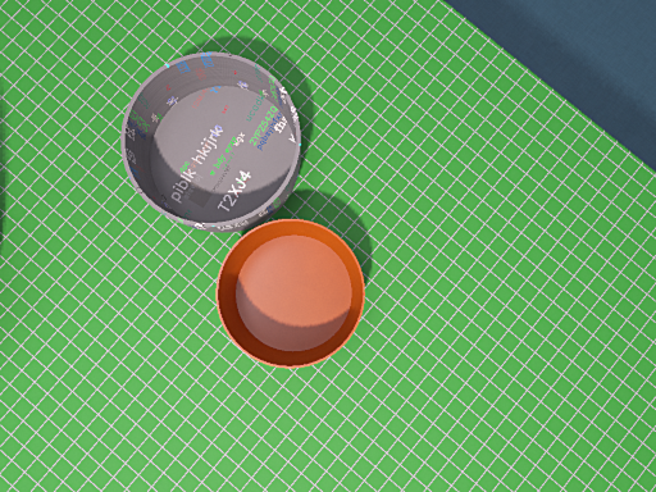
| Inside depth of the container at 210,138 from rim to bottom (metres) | 0.045 metres |
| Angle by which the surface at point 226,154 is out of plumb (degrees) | 90 degrees |
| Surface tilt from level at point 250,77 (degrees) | 88 degrees |
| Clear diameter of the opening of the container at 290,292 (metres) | 0.090 metres |
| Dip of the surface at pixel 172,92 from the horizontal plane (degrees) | 87 degrees |
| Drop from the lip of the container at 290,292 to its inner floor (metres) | 0.043 metres |
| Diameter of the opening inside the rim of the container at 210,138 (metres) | 0.107 metres |
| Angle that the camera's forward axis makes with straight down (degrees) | 5 degrees |
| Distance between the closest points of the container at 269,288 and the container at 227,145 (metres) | 0.007 metres |
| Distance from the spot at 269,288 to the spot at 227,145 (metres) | 0.107 metres |
